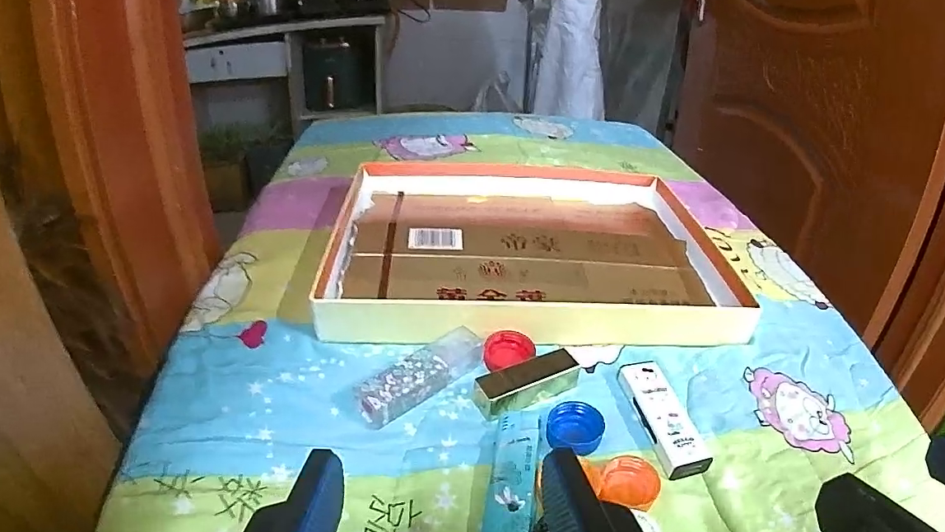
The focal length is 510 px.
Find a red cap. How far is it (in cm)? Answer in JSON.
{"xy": [507, 346], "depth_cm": 30.3}
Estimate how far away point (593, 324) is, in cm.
30.3
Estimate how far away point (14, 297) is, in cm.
17.2
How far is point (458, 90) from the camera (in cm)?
207.8
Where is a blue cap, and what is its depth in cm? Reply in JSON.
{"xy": [575, 424], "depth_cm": 26.0}
